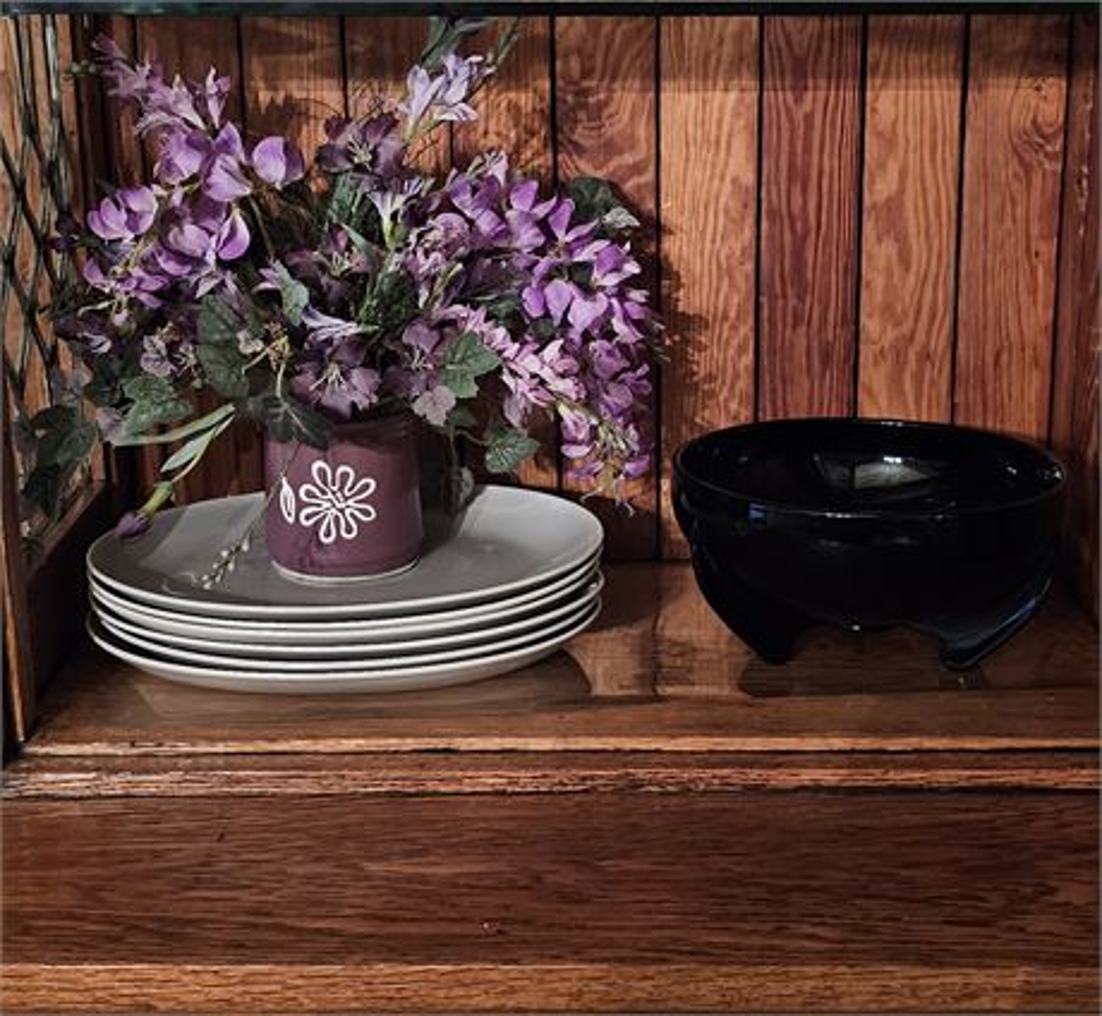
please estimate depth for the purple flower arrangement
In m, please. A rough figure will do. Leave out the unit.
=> 1.6
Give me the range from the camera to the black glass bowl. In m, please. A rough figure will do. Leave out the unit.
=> 1.6
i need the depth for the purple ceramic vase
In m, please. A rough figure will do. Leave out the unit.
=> 1.6
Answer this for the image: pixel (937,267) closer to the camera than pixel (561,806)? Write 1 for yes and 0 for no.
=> 0
